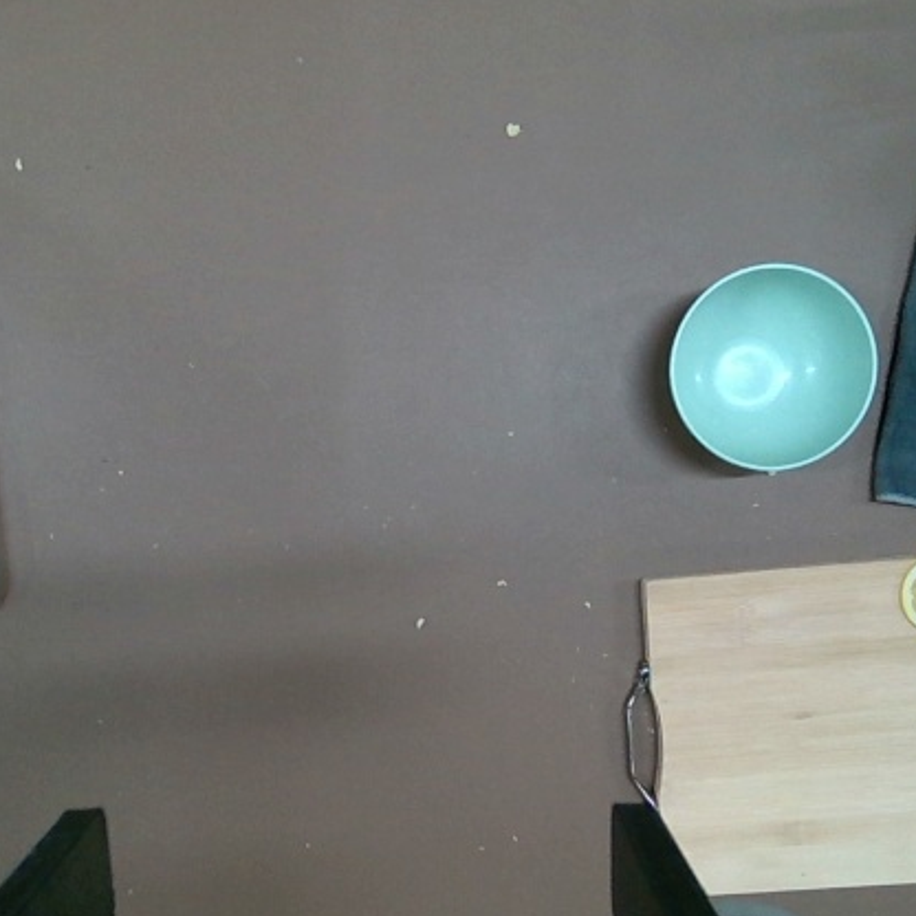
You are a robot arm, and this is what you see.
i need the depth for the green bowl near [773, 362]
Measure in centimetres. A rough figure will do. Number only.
59
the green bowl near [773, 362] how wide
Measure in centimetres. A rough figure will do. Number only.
13
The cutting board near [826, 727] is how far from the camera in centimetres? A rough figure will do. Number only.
61
